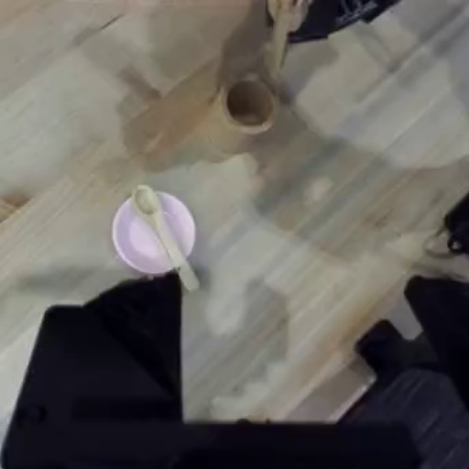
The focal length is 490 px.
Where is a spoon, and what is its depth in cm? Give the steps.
Position in the image: (146, 199)
Endpoints: (138, 186), (189, 290)
Size in the image = √((189 - 138)² + (290 - 186)²) = 116 px
Real size ≈ 10.8 cm
Depth = focal length · real size / size in the image = 490 · 10.8 / 116 = 45.6 cm
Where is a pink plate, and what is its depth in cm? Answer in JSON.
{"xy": [142, 253], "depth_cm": 47.1}
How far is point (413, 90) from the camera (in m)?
0.544
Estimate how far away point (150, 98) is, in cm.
49.4
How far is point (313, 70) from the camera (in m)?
0.527
